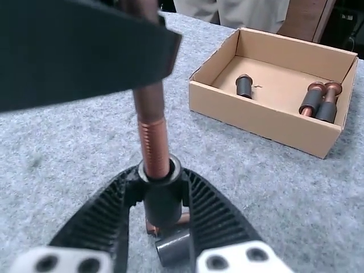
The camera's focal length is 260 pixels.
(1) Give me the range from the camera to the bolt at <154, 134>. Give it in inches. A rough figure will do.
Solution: The depth is 4 inches.
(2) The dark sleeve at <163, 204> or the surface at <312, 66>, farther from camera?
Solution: The surface at <312, 66> sits farther back.
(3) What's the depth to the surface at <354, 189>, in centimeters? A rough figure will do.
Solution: Close to 23 centimeters.
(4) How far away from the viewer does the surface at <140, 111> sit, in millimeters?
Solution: About 88 millimeters.
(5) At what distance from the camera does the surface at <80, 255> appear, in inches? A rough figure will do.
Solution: 3 inches, roughly.
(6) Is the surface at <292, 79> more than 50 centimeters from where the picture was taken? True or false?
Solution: False
